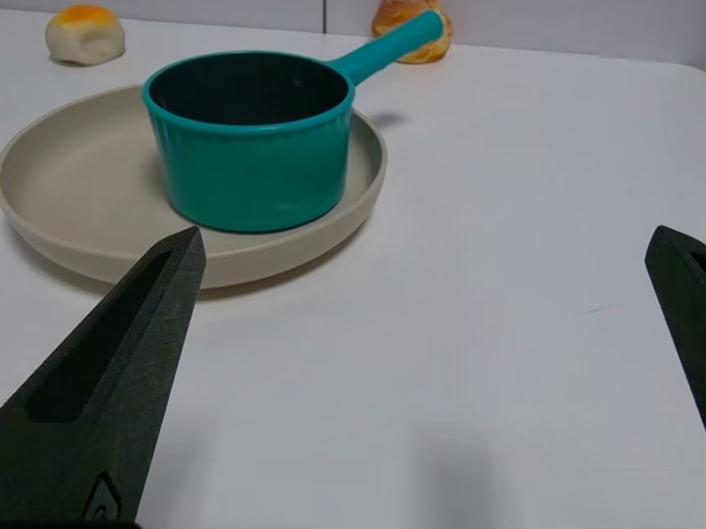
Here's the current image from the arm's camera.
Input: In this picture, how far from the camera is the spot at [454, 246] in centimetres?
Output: The camera is 32.7 cm from the spot at [454, 246].
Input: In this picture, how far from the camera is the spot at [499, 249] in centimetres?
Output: The camera is 32.7 cm from the spot at [499, 249].
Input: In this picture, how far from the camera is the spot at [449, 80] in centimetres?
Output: The camera is 53.4 cm from the spot at [449, 80].
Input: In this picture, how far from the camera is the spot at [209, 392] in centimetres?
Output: The camera is 23.8 cm from the spot at [209, 392].
